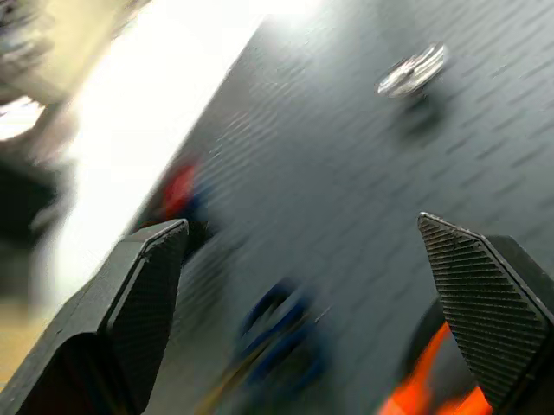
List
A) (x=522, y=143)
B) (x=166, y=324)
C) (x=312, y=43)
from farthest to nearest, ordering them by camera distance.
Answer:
1. (x=312, y=43)
2. (x=522, y=143)
3. (x=166, y=324)

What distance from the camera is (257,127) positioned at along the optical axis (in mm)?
460

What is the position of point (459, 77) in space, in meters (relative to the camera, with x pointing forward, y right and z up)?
(0.269, 0.147, 0.101)

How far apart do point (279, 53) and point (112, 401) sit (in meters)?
0.524

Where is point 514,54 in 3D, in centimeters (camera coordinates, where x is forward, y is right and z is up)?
(24.6, 17.5, 11.0)

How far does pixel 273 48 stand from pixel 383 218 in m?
0.384

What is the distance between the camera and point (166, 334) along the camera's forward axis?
0.082m

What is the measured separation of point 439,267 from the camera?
0.315 ft

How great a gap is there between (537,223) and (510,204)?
18 mm

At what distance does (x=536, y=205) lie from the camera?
19.5cm

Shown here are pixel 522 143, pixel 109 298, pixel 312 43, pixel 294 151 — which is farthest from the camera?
pixel 312 43

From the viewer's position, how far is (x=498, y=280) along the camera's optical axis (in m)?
0.070

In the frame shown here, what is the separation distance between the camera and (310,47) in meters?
0.454

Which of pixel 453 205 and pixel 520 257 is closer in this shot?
pixel 520 257

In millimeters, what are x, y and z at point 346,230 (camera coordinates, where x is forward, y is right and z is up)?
(281, 60, -21)

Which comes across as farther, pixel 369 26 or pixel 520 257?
pixel 369 26

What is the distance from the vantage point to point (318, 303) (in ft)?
0.860

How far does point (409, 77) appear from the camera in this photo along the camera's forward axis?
0.996ft

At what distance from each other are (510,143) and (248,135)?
12.51 inches

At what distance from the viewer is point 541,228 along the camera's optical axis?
18.9cm

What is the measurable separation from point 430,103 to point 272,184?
0.177 meters

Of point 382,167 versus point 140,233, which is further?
point 382,167

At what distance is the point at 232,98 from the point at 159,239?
1.686ft
